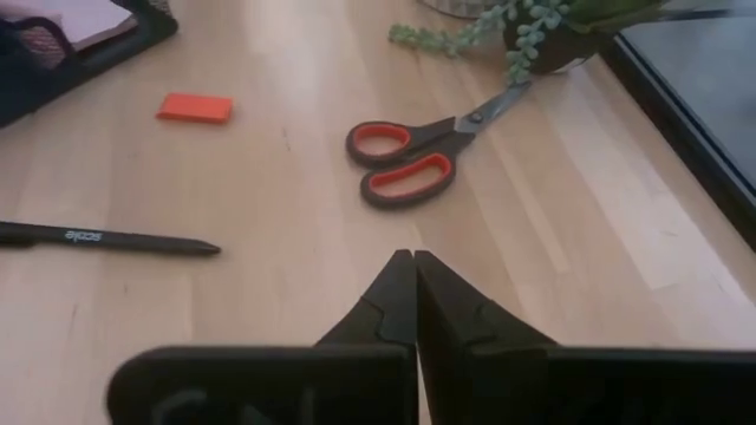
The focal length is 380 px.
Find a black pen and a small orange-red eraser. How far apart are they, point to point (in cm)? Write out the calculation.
Black pen: pixel (21, 235), depth: about 21.0 cm
Small orange-red eraser: pixel (184, 106), depth: about 27.3 cm
Offset across the image: about 10.7 cm
Depth offset = 27.3 - 21.0 = 6.3 cm
Distance = sqrt(offset across the image^2 + depth offset^2) = sqrt(10.7^2 + 6.3^2) = 12.4 cm
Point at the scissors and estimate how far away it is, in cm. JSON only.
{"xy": [431, 143], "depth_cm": 28.4}
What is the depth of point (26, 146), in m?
0.248
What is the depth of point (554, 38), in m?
0.301
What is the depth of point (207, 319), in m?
0.208
